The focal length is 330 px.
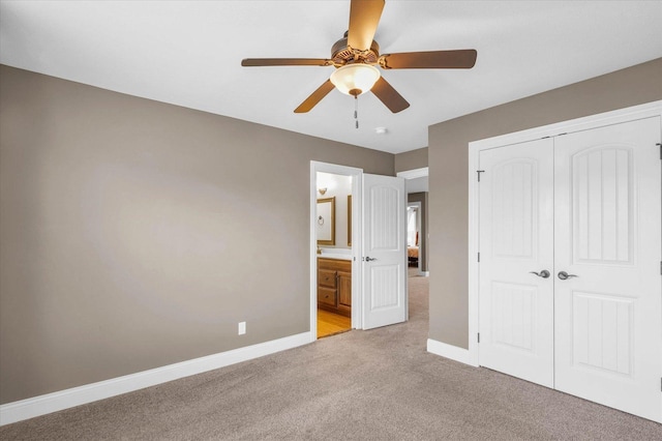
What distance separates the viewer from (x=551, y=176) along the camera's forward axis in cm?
280

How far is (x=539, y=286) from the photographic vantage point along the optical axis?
287 centimetres

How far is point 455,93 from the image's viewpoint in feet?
9.34

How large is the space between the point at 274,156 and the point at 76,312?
88.6 inches

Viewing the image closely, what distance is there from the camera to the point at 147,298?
114 inches

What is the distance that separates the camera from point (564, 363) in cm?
271

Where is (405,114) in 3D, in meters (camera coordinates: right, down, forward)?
(0.75, -1.05, 3.32)

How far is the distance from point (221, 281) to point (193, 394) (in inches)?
39.8

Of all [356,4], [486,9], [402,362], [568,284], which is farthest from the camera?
[402,362]

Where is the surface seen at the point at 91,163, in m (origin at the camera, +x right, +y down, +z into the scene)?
(-1.91, -0.46, 2.66)

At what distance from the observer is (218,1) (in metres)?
1.72

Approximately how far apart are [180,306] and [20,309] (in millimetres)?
1089

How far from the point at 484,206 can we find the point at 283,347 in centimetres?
257

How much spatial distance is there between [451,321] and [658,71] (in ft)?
8.48

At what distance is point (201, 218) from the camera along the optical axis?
3193 mm

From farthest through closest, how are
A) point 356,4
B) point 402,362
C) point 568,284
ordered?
point 402,362 → point 568,284 → point 356,4

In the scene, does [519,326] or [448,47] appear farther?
[519,326]

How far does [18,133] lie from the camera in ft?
7.82

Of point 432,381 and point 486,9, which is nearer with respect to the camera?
point 486,9

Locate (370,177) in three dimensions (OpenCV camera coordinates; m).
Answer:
(0.54, -0.58, 4.51)

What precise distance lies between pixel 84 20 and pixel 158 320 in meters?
2.27

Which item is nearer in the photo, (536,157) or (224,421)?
(224,421)

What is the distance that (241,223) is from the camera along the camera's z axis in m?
3.45
